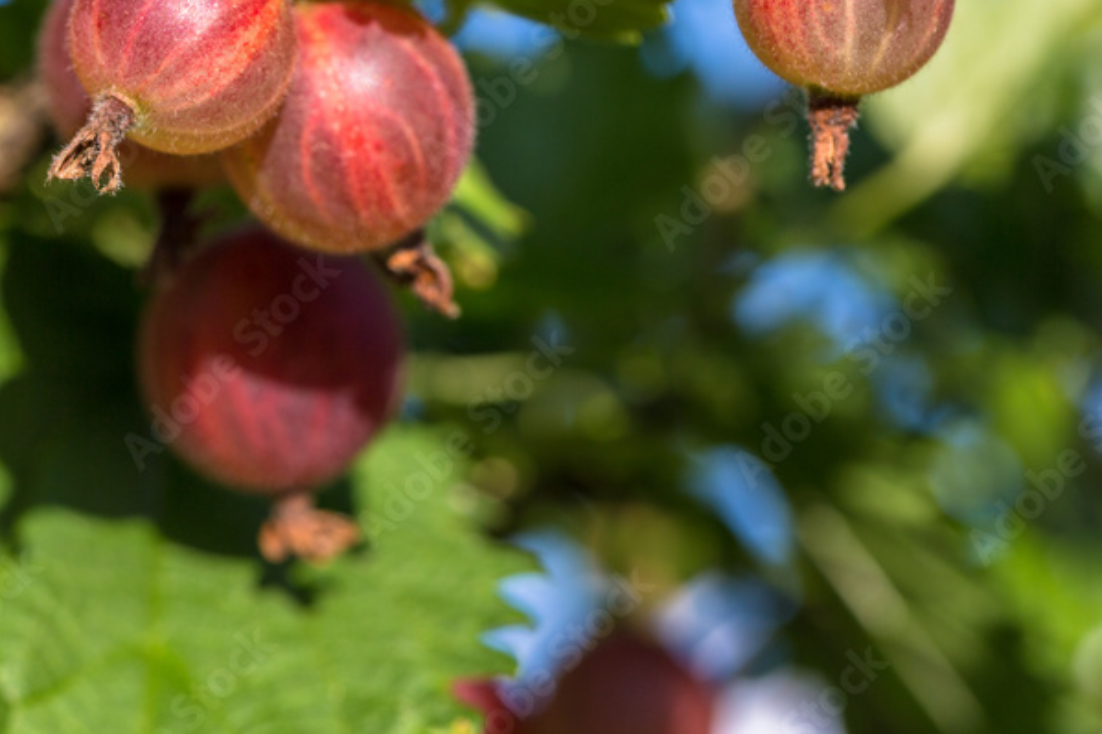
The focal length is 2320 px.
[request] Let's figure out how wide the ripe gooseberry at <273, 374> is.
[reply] approximately 0.8 inches
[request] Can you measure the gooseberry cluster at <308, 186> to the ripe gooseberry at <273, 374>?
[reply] approximately 1.0 inches
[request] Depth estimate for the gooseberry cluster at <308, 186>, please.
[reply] approximately 5.9 inches
